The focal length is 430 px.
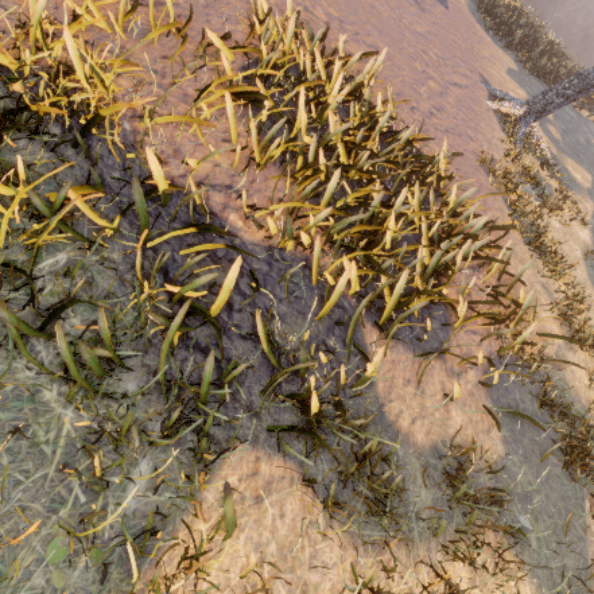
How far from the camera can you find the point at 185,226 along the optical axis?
13.5ft

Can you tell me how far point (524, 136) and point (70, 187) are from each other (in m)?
14.0

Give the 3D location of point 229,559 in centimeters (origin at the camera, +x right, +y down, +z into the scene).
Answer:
(-47, 186, 335)

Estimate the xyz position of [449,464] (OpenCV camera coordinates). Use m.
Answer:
(1.62, 1.73, 4.67)

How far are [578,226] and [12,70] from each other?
42.8ft

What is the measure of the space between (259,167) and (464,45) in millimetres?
13957

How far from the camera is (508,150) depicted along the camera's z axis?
37.6 feet

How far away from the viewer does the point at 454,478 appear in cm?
489

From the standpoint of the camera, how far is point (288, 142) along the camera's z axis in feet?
17.8

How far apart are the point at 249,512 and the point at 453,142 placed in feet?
29.2

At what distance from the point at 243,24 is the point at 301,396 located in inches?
229

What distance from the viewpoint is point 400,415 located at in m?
4.92

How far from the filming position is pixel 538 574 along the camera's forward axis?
4.89m

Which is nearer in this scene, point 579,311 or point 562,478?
point 562,478

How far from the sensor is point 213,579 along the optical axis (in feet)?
10.6

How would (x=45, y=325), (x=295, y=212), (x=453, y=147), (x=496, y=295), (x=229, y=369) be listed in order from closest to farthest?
(x=45, y=325), (x=229, y=369), (x=295, y=212), (x=496, y=295), (x=453, y=147)

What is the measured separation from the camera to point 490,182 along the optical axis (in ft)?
31.3

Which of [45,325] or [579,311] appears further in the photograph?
[579,311]

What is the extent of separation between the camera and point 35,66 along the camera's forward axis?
12.8 feet

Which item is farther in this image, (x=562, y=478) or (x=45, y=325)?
(x=562, y=478)

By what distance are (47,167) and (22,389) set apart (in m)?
1.91

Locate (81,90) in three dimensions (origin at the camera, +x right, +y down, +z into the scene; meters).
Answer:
(-2.12, -2.05, 4.18)

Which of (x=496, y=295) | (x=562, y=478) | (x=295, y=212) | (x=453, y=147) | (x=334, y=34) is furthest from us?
(x=453, y=147)
